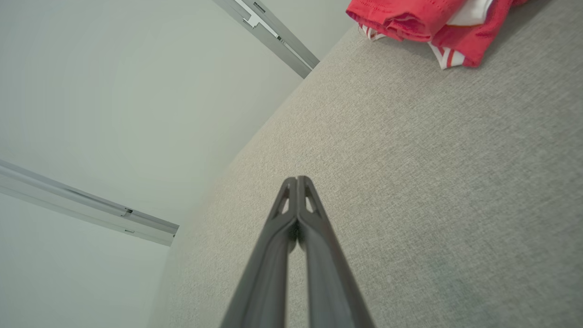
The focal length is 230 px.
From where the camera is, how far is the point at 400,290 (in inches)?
6.12

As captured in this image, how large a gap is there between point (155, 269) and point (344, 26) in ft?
3.75

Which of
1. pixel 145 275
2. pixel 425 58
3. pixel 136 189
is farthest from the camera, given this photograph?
pixel 136 189

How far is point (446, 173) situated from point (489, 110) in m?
0.05

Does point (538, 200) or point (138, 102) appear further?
point (138, 102)

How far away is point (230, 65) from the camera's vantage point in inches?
28.03

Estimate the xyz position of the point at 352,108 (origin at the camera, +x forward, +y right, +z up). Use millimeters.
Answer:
(265, 70, 63)

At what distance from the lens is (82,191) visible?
99.6 centimetres

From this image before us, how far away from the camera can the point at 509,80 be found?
0.15 meters

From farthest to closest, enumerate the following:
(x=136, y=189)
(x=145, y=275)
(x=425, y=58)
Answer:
(x=136, y=189)
(x=145, y=275)
(x=425, y=58)

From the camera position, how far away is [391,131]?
209mm

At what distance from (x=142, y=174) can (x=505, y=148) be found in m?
1.12

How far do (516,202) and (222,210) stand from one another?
0.40 metres

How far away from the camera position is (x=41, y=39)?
618 millimetres

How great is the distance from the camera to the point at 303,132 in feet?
1.06

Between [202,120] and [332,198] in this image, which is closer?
[332,198]

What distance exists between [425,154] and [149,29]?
768 mm

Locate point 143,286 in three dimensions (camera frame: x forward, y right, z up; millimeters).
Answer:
(958, -626, -518)

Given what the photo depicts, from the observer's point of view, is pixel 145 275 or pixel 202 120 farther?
pixel 145 275

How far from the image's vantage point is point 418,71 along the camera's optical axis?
0.712 ft

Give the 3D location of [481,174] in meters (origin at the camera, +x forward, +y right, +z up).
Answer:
(0.145, 0.120, -0.007)

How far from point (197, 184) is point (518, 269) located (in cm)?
105.1

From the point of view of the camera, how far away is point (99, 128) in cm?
81.5
